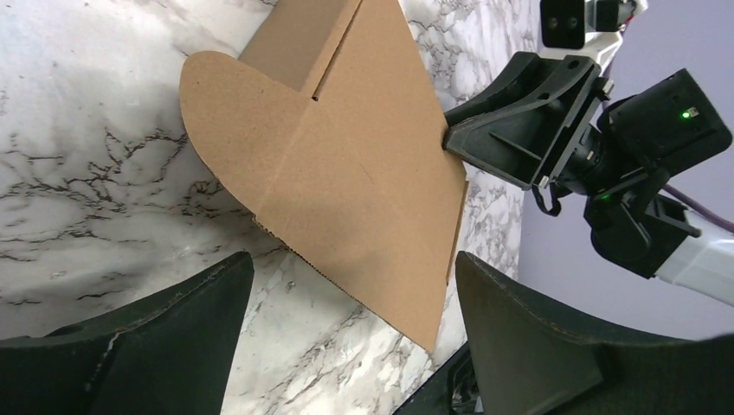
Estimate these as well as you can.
Prompt: How far is it from the fingertips to the plain brown cardboard box at 314,121? Answer in a sentence.
Response: It measures 5.5 cm.

